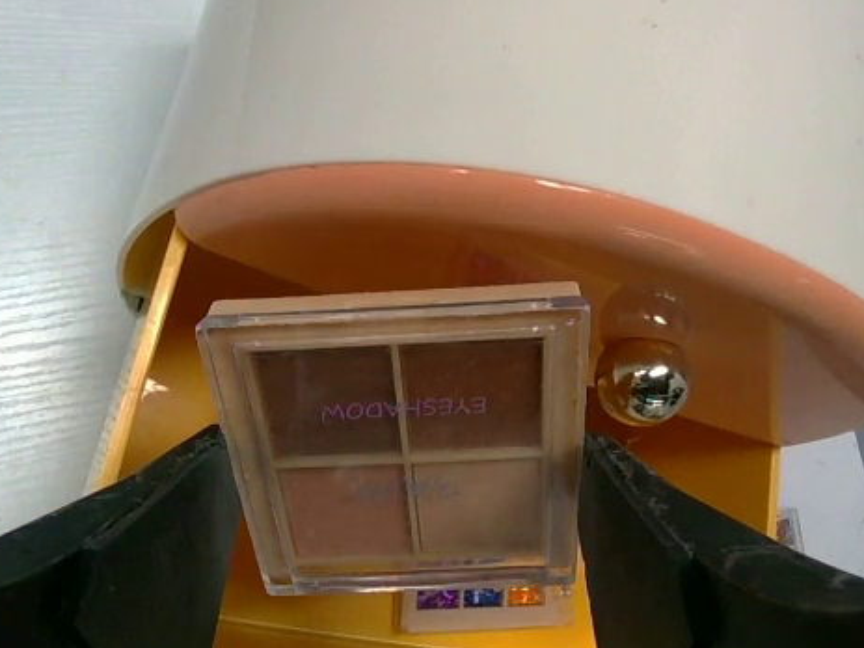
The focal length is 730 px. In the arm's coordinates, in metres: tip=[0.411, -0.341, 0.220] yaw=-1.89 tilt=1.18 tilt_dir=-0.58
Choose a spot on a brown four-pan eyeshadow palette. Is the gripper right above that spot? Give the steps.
Brown four-pan eyeshadow palette: at (403, 442)
Where the gripper would land: (408, 446)
Error right in the image ≈ -0.008 m
Error up in the image ≈ -0.001 m
Image right, in the arm's axes = (cos(yaw), sin(yaw)) = (cos(-1.89), sin(-1.89)) = (-0.314, -0.949)
Image up, in the arm's axes = (-sin(yaw), cos(yaw)) = (0.949, -0.314)
Move = error right × image right + error up × image up = -0.008 × (-0.314, -0.949) + (-0.001) × (0.949, -0.314) = (0.002, 0.008) m
Goal = tip + move = (0.411, -0.341) + (0.002, 0.008) = (0.413, -0.333) m
Distance to move = √(0.002² + 0.008²) = 0.008 m
Lined up (within 0.02 m)? 0.008 < 0.02, so yes
